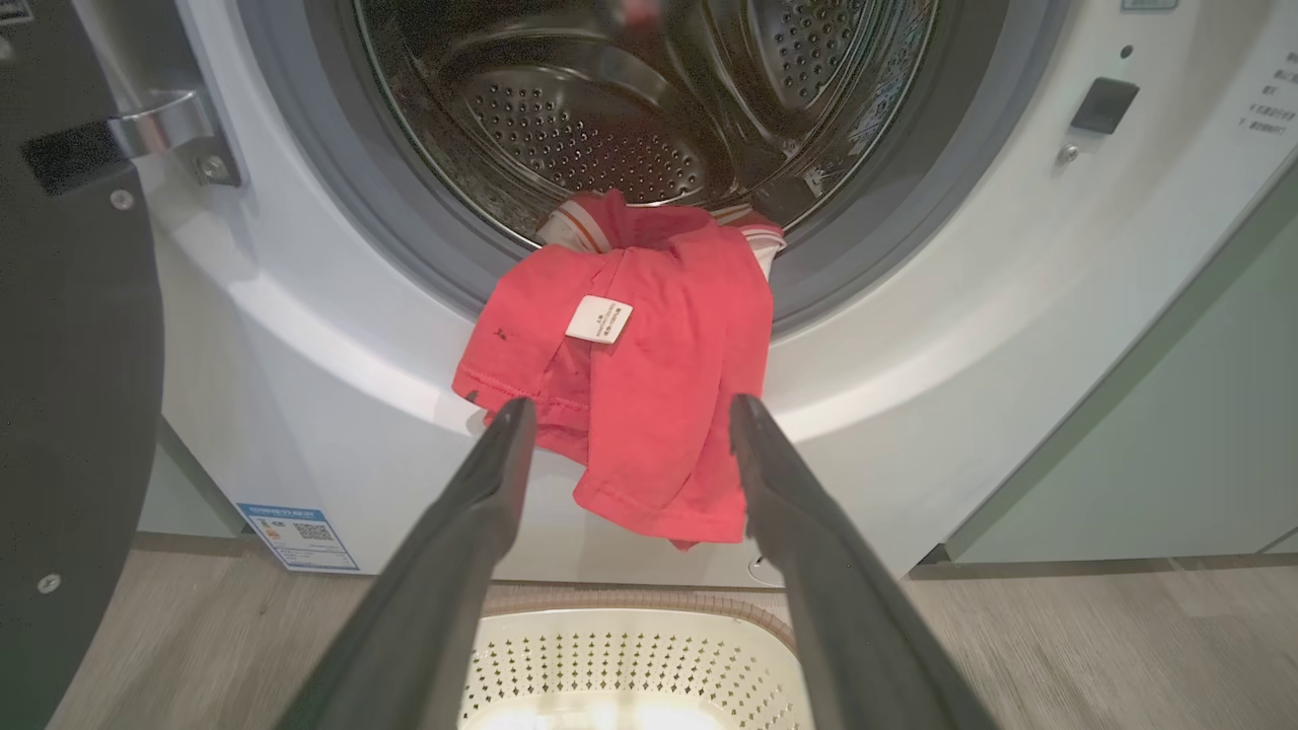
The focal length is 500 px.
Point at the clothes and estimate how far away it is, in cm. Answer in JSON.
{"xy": [670, 346], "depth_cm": 27.5}
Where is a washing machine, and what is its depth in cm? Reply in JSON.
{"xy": [964, 335], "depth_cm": 28.9}
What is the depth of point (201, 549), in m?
0.517
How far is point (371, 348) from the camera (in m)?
0.295
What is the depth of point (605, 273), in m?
0.286
